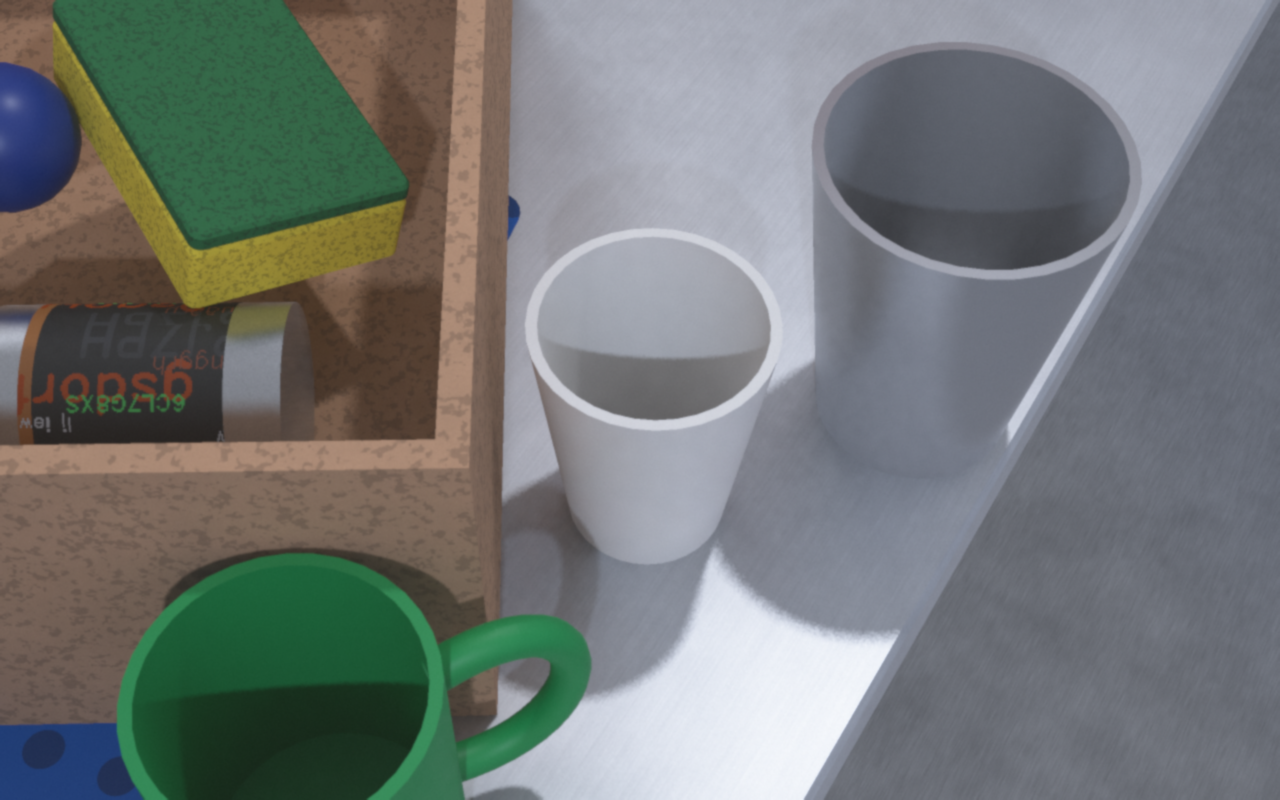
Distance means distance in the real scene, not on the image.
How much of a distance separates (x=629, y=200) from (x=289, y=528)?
226 mm

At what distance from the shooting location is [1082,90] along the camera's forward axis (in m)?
0.429

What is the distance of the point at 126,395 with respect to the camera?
1.402 feet

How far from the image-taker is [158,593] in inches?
14.84

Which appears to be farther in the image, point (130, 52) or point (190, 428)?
point (130, 52)

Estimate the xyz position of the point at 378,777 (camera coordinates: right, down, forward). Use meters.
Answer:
(-0.068, 0.098, 0.421)

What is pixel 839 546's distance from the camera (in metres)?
0.469

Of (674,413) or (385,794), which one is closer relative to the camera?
(385,794)

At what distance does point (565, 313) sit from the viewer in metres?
0.433

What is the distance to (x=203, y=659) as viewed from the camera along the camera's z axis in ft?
1.209

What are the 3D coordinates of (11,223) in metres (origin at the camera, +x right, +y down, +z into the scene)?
(-0.205, -0.058, 0.530)

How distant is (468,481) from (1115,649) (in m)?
1.163

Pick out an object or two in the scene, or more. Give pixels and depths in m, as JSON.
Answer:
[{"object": "cup", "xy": [959, 198], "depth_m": 0.474}]

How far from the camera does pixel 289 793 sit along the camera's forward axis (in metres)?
0.418

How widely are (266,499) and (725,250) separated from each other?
0.144m

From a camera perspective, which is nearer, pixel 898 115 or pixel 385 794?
pixel 385 794

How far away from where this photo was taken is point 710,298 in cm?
43.9

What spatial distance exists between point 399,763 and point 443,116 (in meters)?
0.238
